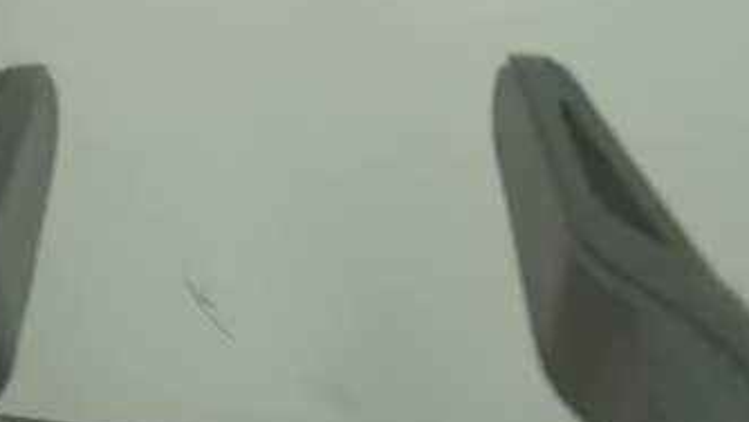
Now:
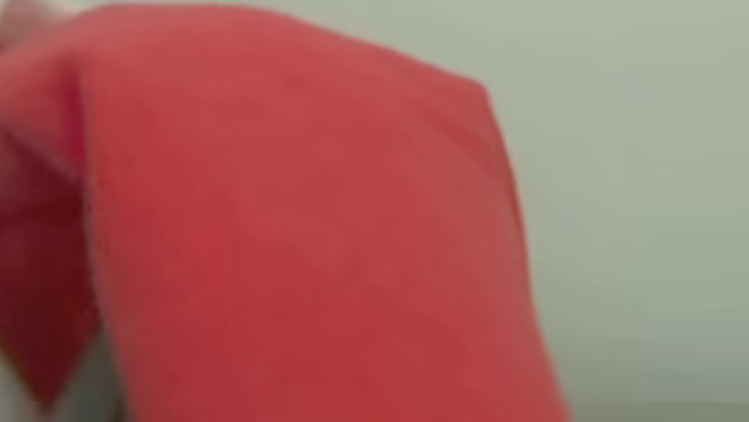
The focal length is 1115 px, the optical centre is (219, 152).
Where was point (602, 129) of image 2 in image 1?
out of view
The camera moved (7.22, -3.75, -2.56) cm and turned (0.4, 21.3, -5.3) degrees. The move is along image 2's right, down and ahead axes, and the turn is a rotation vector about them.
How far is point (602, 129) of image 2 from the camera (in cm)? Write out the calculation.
Match in image 1: out of view, so can't triangulate
Depth by eye ≈ 73.1 cm
